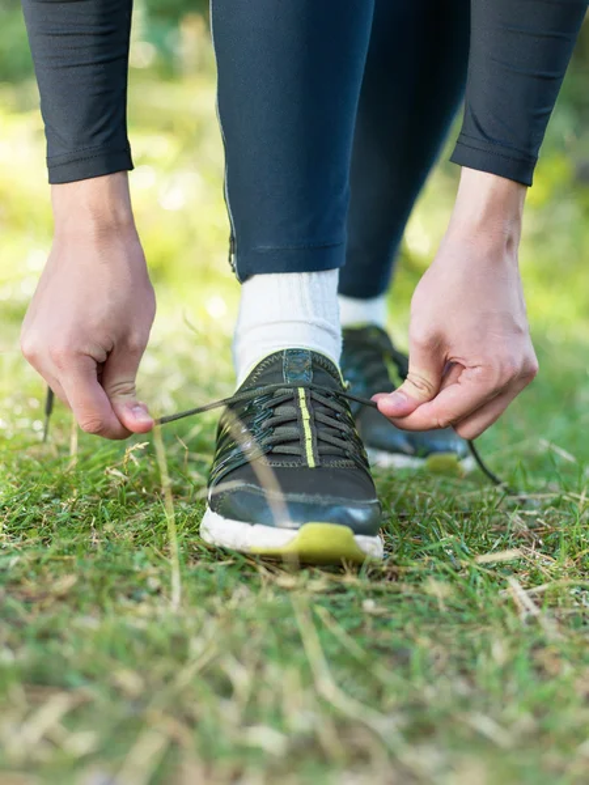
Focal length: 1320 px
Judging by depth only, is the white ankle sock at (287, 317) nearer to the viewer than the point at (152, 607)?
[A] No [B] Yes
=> [A]
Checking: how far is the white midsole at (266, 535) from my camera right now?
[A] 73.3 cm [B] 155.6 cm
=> [A]
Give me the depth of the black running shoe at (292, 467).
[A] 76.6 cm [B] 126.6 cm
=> [A]
